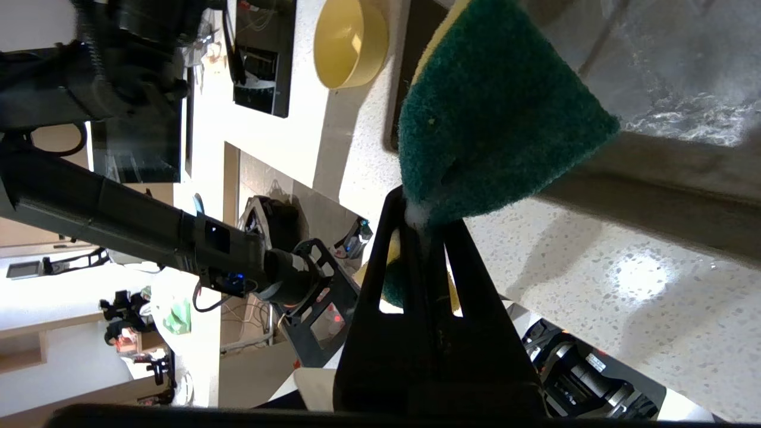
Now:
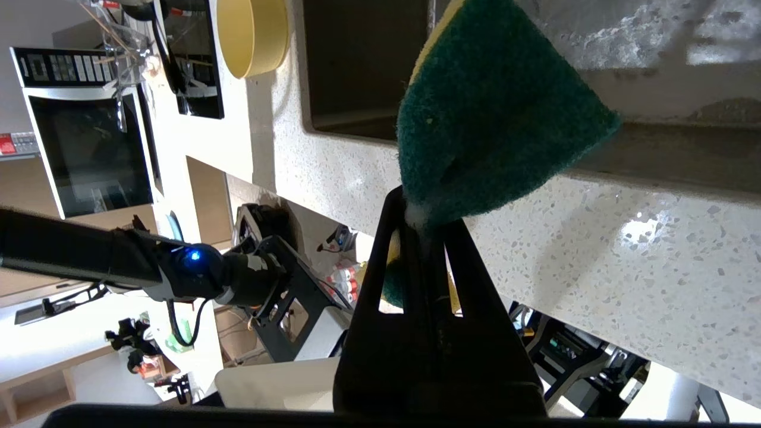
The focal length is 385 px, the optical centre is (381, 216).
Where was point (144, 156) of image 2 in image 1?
[180, 136]
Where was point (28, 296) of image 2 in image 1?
[23, 252]
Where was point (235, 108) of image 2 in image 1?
[304, 111]
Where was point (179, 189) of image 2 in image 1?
[209, 173]
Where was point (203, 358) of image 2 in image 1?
[197, 343]
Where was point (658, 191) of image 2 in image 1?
out of view
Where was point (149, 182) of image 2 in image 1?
[180, 161]
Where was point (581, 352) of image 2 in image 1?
[584, 399]
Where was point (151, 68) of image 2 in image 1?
[211, 55]
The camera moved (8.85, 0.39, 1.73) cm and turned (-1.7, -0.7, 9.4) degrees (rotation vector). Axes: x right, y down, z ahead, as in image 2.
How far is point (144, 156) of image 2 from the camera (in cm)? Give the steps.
Same point in image 1: (180, 136)
Lens distortion: small
Corrected for the turn = (180, 136) rotated by (1.7, 0.7, -9.4) degrees = (174, 158)
Disparity in x = 174 - 144 = 30 px
Pixels from centre = 174 - 381 = -207 px
Depth = (focal length * move right - pixels from centre * move ahead) / disparity = (385 * 8.85 - (-207) * 1.73) / 30 = (3407.25 - (-358.11)) / 30 = 3765.36 / 30 = 125.5 cm
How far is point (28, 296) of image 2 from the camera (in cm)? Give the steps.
Same point in image 1: (23, 252)
Lens distortion: small
Corrected for the turn = (23, 252) rotated by (1.7, 0.7, -9.4) degrees = (43, 297)
Disparity in x = 43 - 28 = 15 px
Pixels from centre = 43 - 381 = -338 px
Depth = (focal length * move right - pixels from centre * move ahead) / disparity = (385 * 8.85 - (-338) * 1.73) / 15 = (3407.25 - (-584.74)) / 15 = 3991.99 / 15 = 266.1 cm
